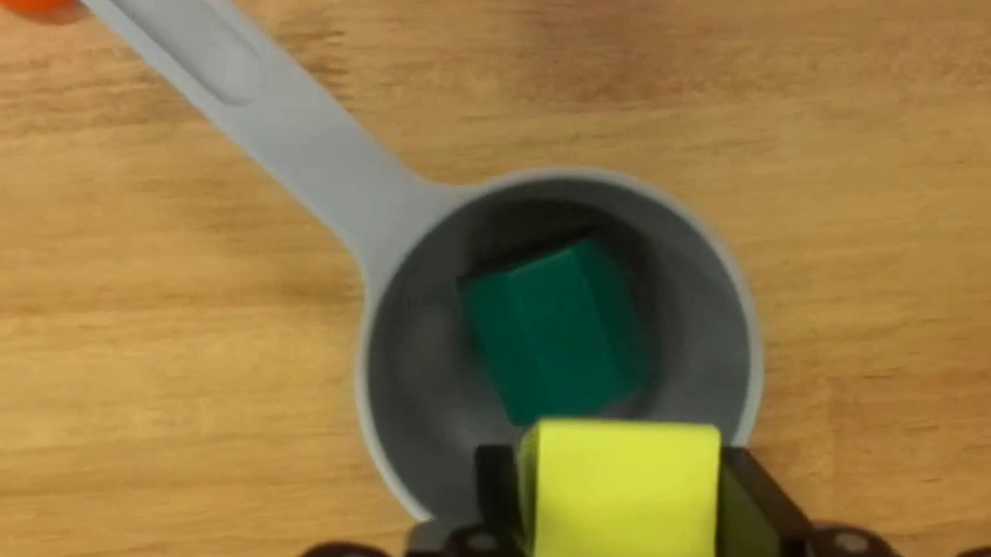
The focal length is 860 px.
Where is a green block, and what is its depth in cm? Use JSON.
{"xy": [552, 318], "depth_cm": 19.6}
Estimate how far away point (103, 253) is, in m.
0.227
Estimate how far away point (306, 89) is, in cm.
16.7
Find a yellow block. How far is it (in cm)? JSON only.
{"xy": [615, 476], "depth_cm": 15.8}
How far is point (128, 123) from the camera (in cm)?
22.2
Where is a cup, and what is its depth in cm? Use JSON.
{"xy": [422, 230], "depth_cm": 17.3}
